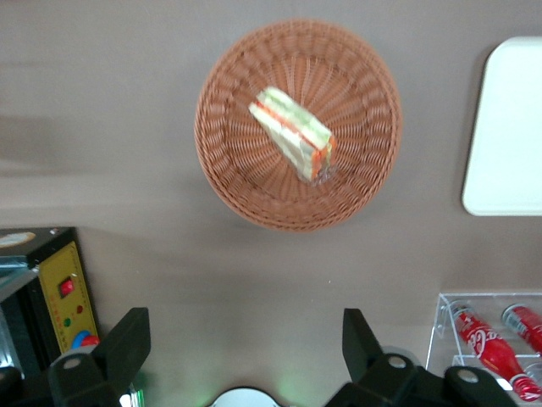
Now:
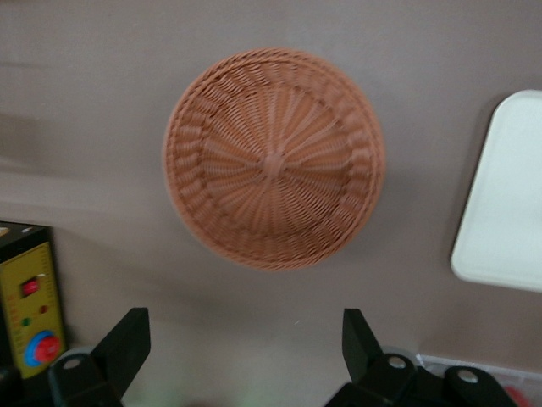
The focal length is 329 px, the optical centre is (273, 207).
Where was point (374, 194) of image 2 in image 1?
[396, 146]
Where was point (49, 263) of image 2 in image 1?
[78, 263]
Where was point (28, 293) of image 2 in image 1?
[65, 293]
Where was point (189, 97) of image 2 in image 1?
[216, 74]
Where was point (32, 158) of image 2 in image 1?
[48, 159]
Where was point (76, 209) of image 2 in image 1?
[100, 204]
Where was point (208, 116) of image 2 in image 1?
[231, 93]
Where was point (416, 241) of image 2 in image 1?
[430, 187]
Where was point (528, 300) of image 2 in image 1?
[529, 226]
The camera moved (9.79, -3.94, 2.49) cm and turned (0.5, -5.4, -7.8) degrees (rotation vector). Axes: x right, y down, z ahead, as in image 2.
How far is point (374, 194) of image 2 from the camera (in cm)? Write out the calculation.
Same point in image 1: (396, 146)
Lens distortion: small
Corrected for the turn = (396, 146) rotated by (-0.5, 5.4, 7.8) degrees = (440, 167)
Disparity in x = 440 − 374 = 66 px
Pixels from centre = 440 − 273 = 167 px
Depth = (focal length × move right − pixels from centre × move ahead) ÷ disparity = (329 × 9.79 − 167 × 2.49) ÷ 66 = (3220.91 − 415.83) ÷ 66 = 2805.08 ÷ 66 = 42.5 cm
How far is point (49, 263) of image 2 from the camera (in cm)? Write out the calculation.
Same point in image 1: (78, 263)
Lens distortion: small
Corrected for the turn = (78, 263) rotated by (-0.5, 5.4, 7.8) degrees = (112, 239)
Disparity in x = 112 − 49 = 63 px
Pixels from centre = 112 − 273 = -161 px
Depth = (focal length × move right − pixels from centre × move ahead) ÷ disparity = (329 × 9.79 − (-161) × 2.49) ÷ 63 = (3220.91 − (-400.89)) ÷ 63 = 3621.8 ÷ 63 = 57.5 cm
